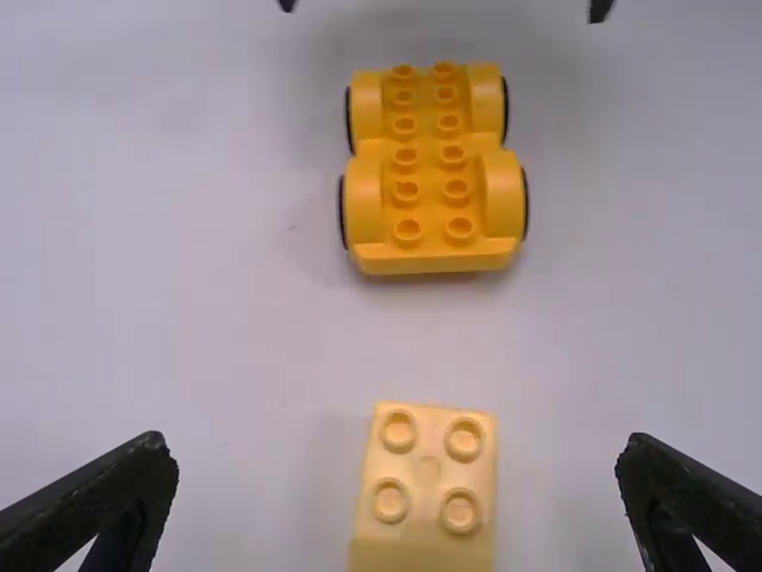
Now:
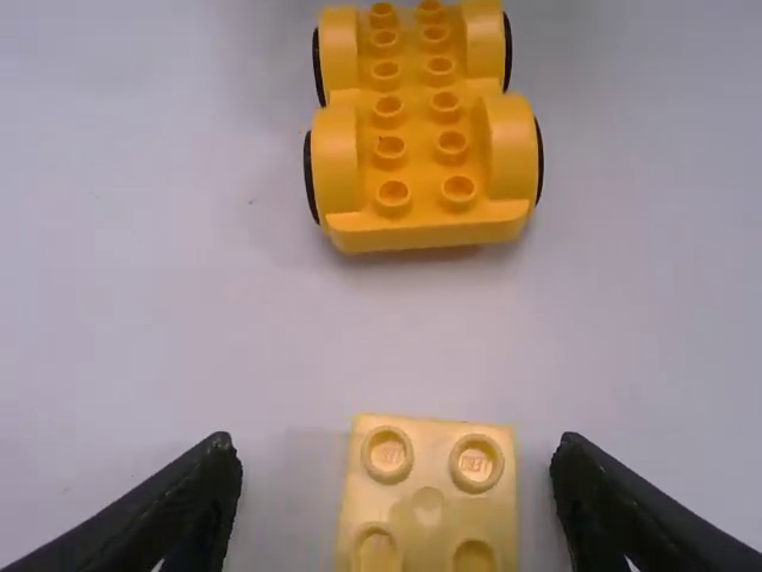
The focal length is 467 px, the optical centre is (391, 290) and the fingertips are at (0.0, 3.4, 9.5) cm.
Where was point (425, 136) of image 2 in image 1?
[435, 182]
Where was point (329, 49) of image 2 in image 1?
[358, 106]
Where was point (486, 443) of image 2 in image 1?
[473, 424]
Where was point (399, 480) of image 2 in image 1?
[406, 450]
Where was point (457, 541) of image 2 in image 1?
[449, 496]
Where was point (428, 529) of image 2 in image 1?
[427, 486]
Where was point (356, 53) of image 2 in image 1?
[381, 109]
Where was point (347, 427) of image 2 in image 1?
[367, 412]
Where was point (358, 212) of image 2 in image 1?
[380, 243]
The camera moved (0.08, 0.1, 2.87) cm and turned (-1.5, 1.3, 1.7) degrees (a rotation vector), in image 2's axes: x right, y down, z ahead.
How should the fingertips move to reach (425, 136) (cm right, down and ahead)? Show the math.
Match in image 1: (435, 182)
Lens distortion: small
Without the rotation = (435, 182) rotated by (1.5, -1.3, -1.7) degrees = (421, 168)
Disparity in y = 168 − 136 = 32 px
Pixels from centre = 168 − 290 = -122 px
Depth = (focal length × move down − pixels from centre × move ahead) / disparity = (467 × 0.1 − (-122) × 2.87) / 32 = (46.7 − (-350.14)) / 32 = 396.84 / 32 = 12.4 cm
Right of the camera = (x − centre x) × depth / focal length = (425 − 391) × 12.4 / 467 = 0.9 cm
Down from the camera = (y − centre y) × depth / focal length = (136 − 290) × 12.4 / 467 = -4.1 cm
Offset = (right, down, depth) − fingertips = (0.9, -4.1, 12.4) − (0.0, 3.4, 9.5) = (0.9, -7.5, 2.9) cm
Between the fingers? no
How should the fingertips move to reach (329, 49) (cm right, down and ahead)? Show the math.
Match in image 1: (358, 106)
Lens distortion: small
Without the rotation = (358, 106) rotated by (1.5, -1.3, -1.7) degrees = (341, 93)
Disparity in y = 93 − 49 = 44 px
Pixels from centre = 93 − 290 = -197 px
Depth = (focal length × move down − pixels from centre × move ahead) / disparity = (467 × 0.1 − (-197) × 2.87) / 44 = (46.7 − (-565.39)) / 44 = 612.09 / 44 = 13.9 cm
Right of the camera = (x − centre x) × depth / focal length = (329 − 391) × 13.9 / 467 = -1.8 cm
Down from the camera = (y − centre y) × depth / focal length = (49 − 290) × 13.9 / 467 = -7.2 cm
Offset = (right, down, depth) − fingertips = (-1.8, -7.2, 13.9) − (0.0, 3.4, 9.5) = (-1.8, -10.6, 4.4) cm
Between the fingers? no
